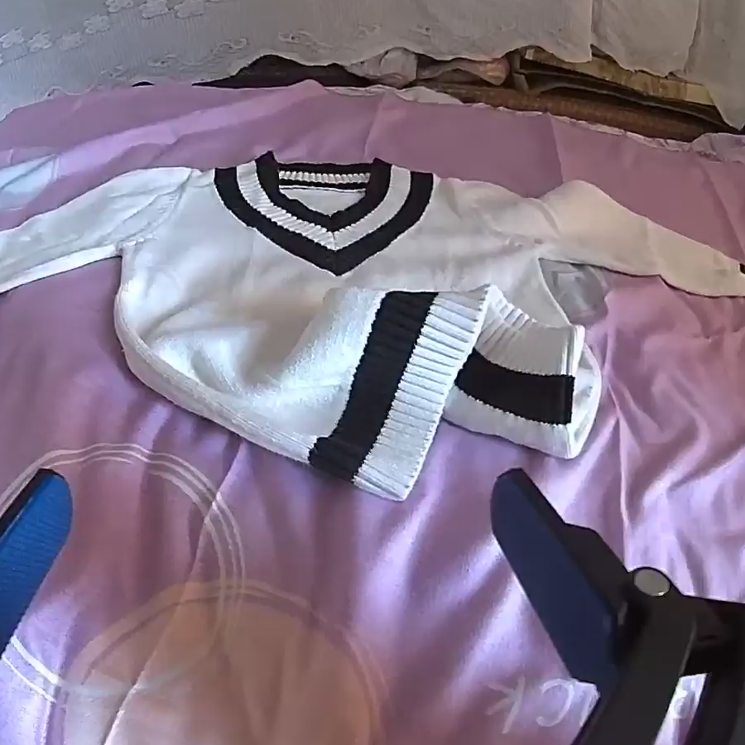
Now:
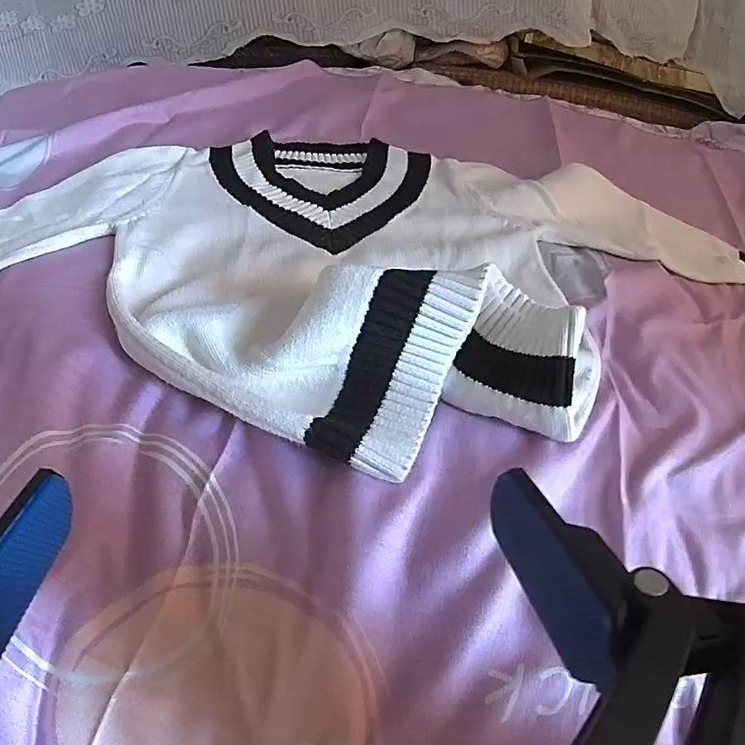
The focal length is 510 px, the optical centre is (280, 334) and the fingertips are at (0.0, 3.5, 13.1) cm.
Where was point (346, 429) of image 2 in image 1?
[350, 448]
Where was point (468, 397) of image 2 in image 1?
[469, 416]
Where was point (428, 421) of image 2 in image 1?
[430, 440]
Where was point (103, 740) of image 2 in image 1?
out of view
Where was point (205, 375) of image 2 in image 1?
[212, 396]
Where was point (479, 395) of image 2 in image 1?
[480, 414]
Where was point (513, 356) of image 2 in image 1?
[514, 375]
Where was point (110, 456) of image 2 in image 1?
[118, 475]
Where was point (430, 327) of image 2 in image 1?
[432, 348]
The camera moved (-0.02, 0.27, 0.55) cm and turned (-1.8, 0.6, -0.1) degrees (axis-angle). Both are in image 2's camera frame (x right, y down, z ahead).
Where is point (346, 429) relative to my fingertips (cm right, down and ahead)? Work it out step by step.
Match in image 1: (350, 448)
Lens distortion: small
Corrected for the turn = (350, 448) rotated by (1.8, -0.6, 0.1) degrees = (344, 431)
Disparity in x = 344 - 346 = -2 px, too small to triangulate
Estimated depth ≈ 24.8 cm
Right of the camera = (x - centre x) · depth / focal length = (346 - 280) · 24.8 / 510 = 3.2 cm
Down from the camera = (y - centre y) · depth / focal length = (429 - 334) · 24.8 / 510 = 4.6 cm
From the fingertips = (right, down, depth) - fingertips = (3.2, 4.6, 24.8) - (0.0, 3.5, 13.1) = (3.2, 1.1, 11.7) cm
Would closing now pinch that exact spot? no
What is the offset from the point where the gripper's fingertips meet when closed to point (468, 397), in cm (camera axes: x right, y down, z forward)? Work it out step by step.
Match in image 1: (469, 416)
Lens distortion: small
Corrected for the turn = (469, 416) rotated by (1.8, -0.6, 0.1) degrees = (462, 400)
Disparity in x = 462 - 468 = -6 px, too small to triangulate
Estimated depth ≈ 26.8 cm
Right of the camera ≈ 10.4 cm
Down from the camera ≈ 3.5 cm
From the fingertips = (right, down, depth) - fingertips = (10.4, 3.5, 26.8) - (0.0, 3.5, 13.1) = (10.4, 0.0, 13.7) cm
Would closing now pinch that exact spot? no
